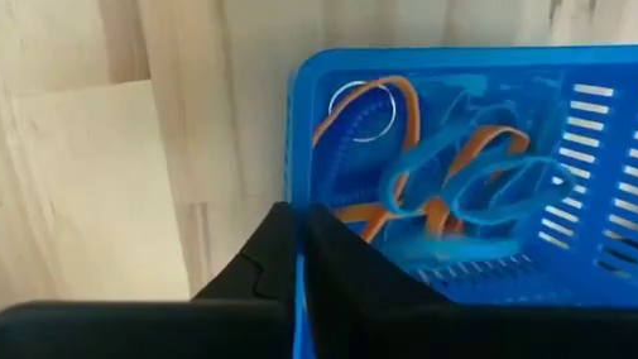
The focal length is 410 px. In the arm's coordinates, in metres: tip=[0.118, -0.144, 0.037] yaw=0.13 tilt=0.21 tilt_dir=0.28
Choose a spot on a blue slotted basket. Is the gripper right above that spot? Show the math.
Blue slotted basket: at (495, 171)
Going straight down, the gripper lands at: (264, 153)
Error right in the image ~ 0.095 m
Error up in the image ~ -0.011 m
Image right, in the arm's axes = (cos(yaw), sin(yaw)) = (cos(0.13), sin(0.13)) = (0.992, 0.130)
Image up, in the arm's axes = (-sin(yaw), cos(yaw)) = (-0.130, 0.992)
Move = error right * image right + error up * image up = 0.095 * (0.992, 0.130) + (-0.011) * (-0.130, 0.992) = (0.096, 0.001) m
Goal = tip + move = (0.118, -0.144) + (0.096, 0.001) = (0.214, -0.143) m
Length of the move = sqrt(0.096**2 + 0.001**2) = 0.096 m
Lined up (within 0.02 m)? 0.096 >= 0.02, so no
